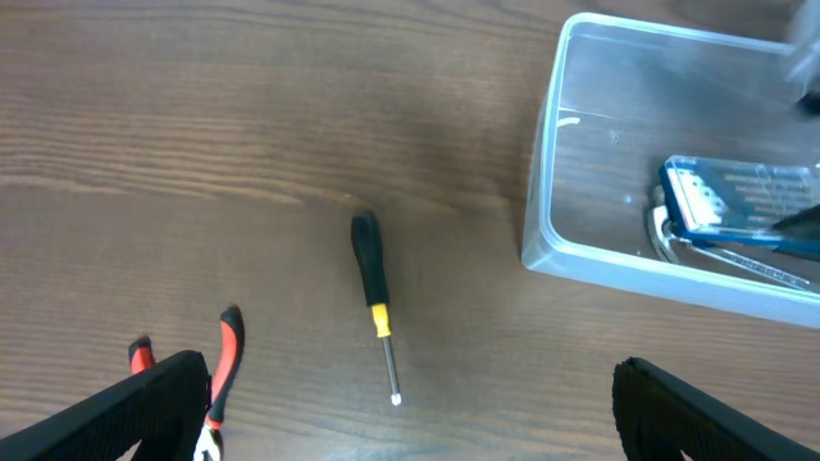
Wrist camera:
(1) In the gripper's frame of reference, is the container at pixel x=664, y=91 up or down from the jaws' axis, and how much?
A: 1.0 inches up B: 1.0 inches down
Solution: A
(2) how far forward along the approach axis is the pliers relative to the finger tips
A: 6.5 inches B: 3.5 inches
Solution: A
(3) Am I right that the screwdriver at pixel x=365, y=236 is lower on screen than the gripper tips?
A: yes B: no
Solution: B
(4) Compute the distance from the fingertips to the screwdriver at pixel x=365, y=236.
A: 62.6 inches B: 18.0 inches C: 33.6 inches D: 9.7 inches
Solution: D
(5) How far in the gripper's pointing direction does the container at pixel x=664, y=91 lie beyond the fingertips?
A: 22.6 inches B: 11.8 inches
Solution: B
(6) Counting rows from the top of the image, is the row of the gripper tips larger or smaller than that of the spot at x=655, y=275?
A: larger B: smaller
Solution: A
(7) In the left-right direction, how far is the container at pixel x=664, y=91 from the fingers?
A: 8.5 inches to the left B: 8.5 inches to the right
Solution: B
